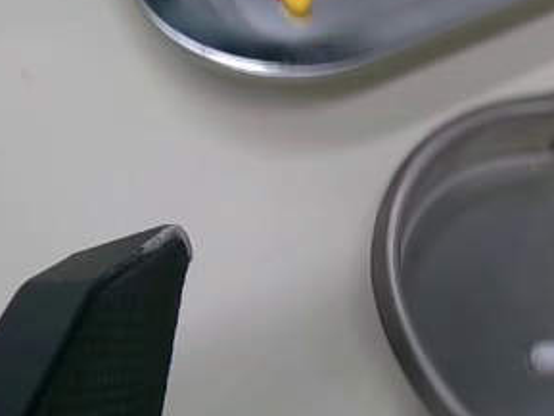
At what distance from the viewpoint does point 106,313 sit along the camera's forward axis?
0.249 ft

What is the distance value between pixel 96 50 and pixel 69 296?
18.0 cm

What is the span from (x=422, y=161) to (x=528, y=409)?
7.0 centimetres

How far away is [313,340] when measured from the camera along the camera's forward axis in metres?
0.196

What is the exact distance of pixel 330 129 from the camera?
8.83 inches

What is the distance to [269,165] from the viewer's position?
0.220 m

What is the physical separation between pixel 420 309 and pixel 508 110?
61mm

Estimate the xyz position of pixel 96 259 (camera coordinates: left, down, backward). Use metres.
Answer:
(0.020, 0.006, -0.086)

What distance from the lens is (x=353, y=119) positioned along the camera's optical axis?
0.225m

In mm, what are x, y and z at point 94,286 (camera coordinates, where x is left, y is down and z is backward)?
(18, 8, -76)

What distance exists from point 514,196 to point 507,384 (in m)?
0.056

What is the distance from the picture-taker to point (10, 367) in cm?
6.8

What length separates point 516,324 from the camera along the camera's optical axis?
194mm

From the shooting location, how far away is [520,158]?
0.699 ft

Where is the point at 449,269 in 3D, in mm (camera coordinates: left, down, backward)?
(-47, 17, -200)

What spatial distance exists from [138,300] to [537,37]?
7.64 inches

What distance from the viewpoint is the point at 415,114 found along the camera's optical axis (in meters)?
0.225

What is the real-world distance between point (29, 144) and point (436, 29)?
4.86 inches
